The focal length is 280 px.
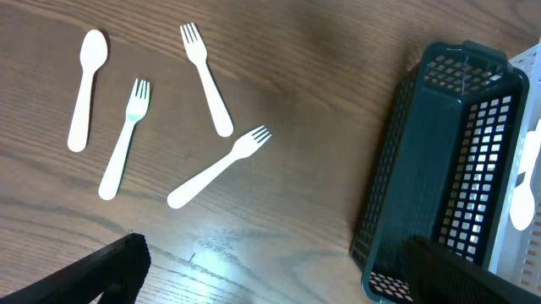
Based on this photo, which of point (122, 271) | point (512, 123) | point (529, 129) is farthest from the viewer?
point (529, 129)

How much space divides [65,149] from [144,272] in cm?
34.5

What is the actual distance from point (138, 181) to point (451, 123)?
1.446ft

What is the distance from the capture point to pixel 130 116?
0.36 m

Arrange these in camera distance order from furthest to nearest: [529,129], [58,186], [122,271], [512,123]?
1. [529,129]
2. [58,186]
3. [512,123]
4. [122,271]

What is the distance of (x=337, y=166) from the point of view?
37.6 cm

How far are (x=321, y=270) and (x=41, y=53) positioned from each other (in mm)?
471

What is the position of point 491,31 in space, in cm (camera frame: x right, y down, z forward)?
(32.9, -18.2, 40.8)

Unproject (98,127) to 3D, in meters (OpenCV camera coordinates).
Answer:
(-0.229, -0.032, 0.359)

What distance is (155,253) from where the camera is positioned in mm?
351

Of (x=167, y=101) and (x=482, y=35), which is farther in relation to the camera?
(x=482, y=35)

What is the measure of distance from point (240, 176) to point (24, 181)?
275 mm

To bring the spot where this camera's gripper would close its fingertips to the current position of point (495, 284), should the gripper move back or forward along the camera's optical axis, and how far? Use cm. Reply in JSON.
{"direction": "back", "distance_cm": 3.5}

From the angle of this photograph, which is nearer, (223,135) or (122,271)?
(122,271)

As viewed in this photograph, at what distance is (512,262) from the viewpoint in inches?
14.86

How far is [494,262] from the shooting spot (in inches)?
11.35

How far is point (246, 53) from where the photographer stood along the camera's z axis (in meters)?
0.38

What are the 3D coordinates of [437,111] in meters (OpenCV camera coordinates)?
(0.236, -0.059, 0.391)

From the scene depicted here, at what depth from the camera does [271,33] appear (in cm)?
38.6

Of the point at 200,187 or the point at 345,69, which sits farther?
the point at 345,69

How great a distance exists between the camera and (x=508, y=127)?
0.31m

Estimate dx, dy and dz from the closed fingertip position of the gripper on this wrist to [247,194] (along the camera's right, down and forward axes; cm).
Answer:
(-3.3, 2.2, 26.9)

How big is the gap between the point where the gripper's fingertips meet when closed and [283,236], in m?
0.28

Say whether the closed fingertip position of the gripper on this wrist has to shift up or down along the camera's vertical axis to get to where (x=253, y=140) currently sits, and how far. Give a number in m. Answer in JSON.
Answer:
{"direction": "up", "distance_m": 0.050}

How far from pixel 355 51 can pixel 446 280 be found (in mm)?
373

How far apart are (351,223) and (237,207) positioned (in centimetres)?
15.5

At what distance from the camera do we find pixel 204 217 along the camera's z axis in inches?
14.12
